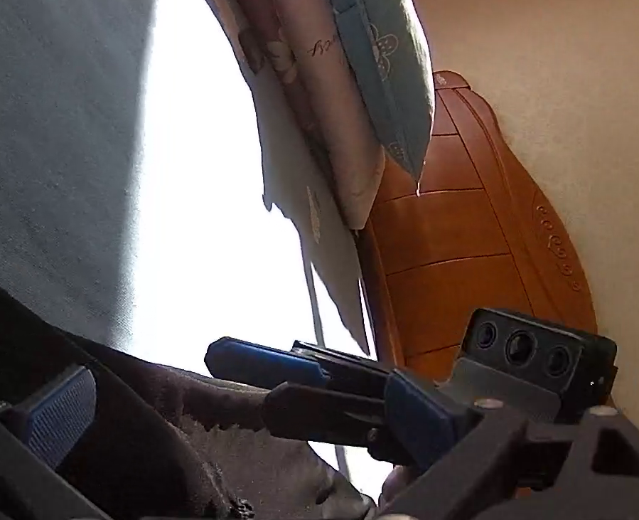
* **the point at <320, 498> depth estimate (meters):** 0.5
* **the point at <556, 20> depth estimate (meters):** 2.1
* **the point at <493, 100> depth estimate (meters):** 2.0
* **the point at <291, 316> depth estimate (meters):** 0.7
